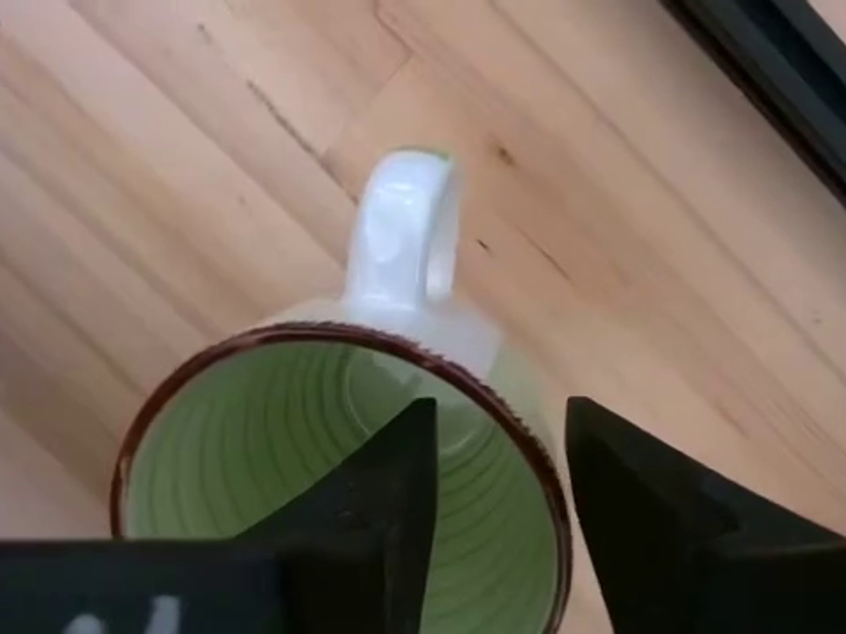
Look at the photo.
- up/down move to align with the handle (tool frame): up: 3.0 centimeters
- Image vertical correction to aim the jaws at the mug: down
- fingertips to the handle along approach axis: 2.0 centimeters
